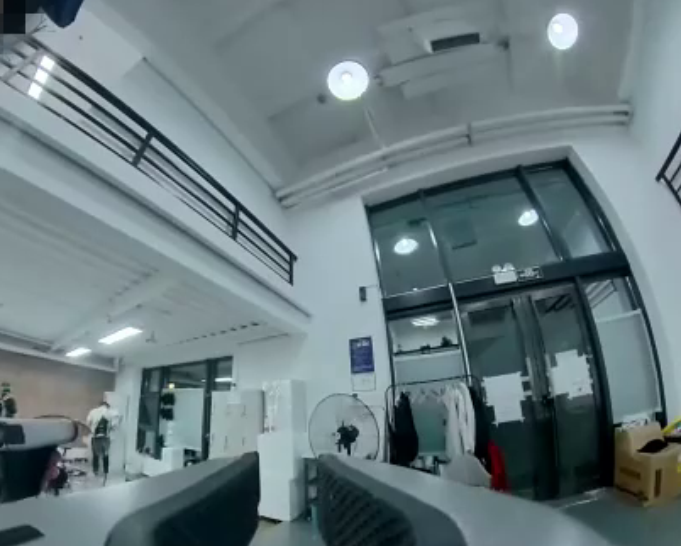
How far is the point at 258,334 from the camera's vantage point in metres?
3.906

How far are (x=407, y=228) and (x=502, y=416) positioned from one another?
309.5 cm

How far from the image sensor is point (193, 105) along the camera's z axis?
3.097 m

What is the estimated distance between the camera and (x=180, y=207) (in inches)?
72.43

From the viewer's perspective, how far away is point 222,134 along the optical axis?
3.586 m

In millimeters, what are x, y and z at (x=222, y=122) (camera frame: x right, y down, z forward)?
(-1630, -2322, 3428)

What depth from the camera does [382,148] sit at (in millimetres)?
4168

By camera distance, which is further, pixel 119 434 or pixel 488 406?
pixel 119 434

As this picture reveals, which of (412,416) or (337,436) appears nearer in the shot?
(337,436)

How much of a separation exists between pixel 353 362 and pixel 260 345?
1.600m

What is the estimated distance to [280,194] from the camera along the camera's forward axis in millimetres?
4645

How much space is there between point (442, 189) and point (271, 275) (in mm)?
3367

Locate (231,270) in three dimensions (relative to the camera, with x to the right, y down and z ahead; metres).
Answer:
(-1.066, -0.051, 2.386)

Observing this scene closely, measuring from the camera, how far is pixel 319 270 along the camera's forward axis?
415.8 cm

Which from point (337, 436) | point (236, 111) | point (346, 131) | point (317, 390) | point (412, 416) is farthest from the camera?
point (346, 131)

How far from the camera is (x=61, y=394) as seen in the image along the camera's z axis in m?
3.250

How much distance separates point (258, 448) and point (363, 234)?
349.1 centimetres

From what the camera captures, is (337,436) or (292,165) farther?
(292,165)

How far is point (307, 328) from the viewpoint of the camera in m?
3.694

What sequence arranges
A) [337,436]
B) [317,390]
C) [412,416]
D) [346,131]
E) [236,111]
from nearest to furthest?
[337,436]
[412,416]
[317,390]
[236,111]
[346,131]

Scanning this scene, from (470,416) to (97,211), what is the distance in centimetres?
363.0

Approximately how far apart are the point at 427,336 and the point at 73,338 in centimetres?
600.7

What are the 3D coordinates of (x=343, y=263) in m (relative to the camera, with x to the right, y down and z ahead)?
(0.043, -0.147, 4.068)
